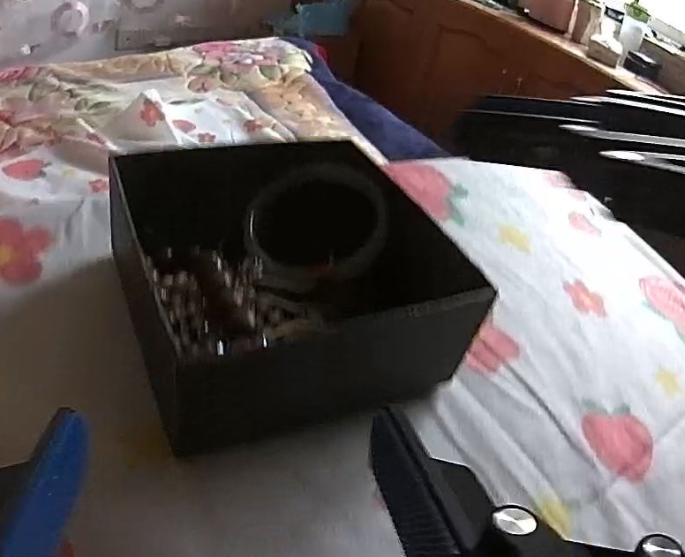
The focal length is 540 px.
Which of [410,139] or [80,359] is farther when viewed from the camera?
[410,139]

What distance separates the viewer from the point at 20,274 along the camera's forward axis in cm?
22.8

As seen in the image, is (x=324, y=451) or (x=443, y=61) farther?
(x=443, y=61)

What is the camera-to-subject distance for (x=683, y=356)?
313 mm

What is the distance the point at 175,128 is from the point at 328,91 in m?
0.417

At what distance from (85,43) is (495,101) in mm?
1957

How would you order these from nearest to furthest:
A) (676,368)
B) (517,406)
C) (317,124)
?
1. (517,406)
2. (676,368)
3. (317,124)

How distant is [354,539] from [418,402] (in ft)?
0.240

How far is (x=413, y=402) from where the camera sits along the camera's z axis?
23.2 cm

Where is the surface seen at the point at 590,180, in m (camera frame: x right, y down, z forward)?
(0.077, -0.029, 0.153)

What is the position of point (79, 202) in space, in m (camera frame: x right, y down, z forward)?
(-0.148, -0.044, 0.280)

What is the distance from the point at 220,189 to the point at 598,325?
23.9 centimetres

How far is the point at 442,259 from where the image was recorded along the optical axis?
23.1cm

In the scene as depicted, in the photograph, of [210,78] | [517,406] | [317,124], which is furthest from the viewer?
[210,78]

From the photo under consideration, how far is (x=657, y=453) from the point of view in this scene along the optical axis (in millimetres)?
242

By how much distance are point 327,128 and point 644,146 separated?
0.952 metres

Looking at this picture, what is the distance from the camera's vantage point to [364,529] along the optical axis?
0.593 feet

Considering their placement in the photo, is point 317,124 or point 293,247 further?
point 317,124

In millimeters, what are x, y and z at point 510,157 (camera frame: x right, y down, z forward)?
(61, -42, 185)

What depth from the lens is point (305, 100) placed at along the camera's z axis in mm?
1125

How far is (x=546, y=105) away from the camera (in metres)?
0.194

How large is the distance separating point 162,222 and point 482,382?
17.1 cm

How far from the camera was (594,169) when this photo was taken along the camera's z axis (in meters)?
0.149
